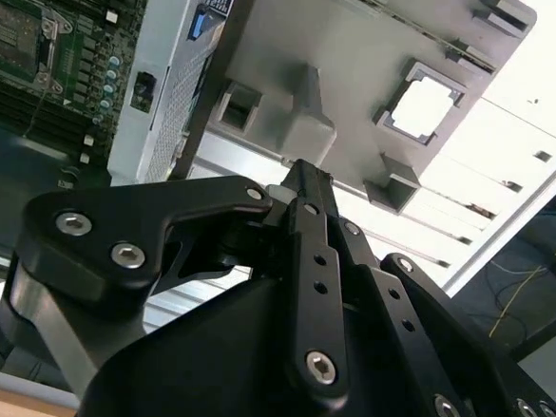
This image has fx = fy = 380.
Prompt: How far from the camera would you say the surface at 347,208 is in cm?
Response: Maybe 41.4 centimetres.

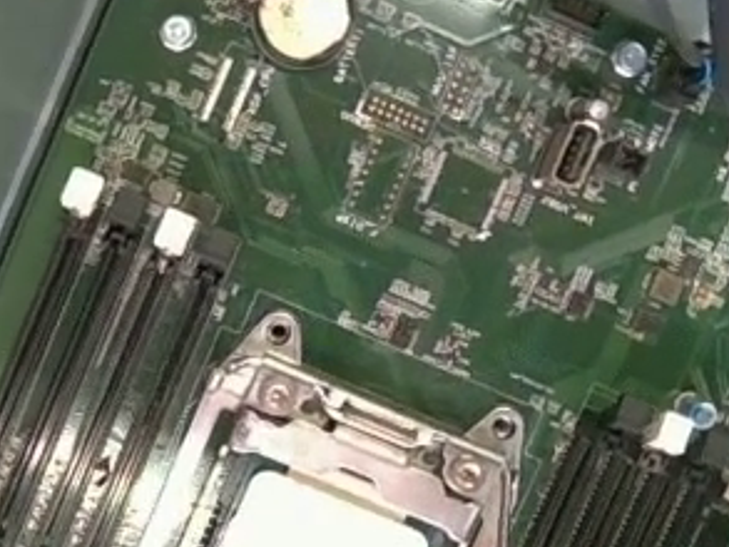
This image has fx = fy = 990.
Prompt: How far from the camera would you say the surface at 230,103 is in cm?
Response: Maybe 22.0 centimetres.

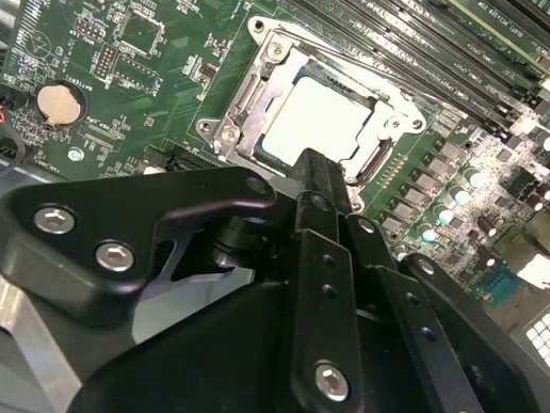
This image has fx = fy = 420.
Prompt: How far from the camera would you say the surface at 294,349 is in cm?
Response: Maybe 6.6 centimetres.

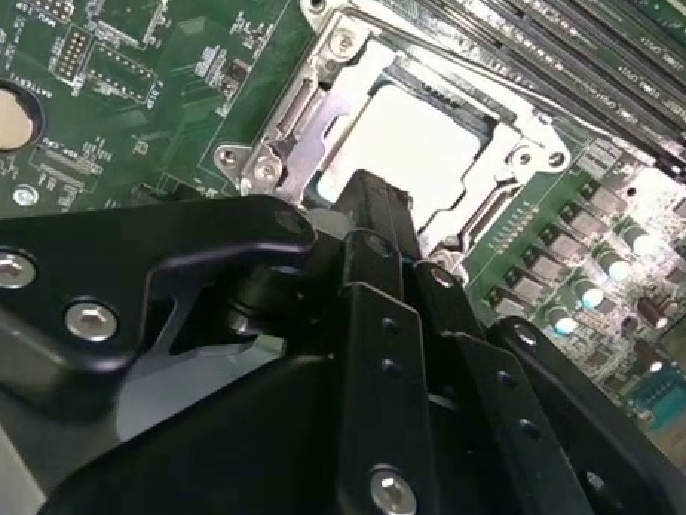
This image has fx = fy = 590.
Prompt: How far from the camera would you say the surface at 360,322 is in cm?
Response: Maybe 9.0 centimetres.

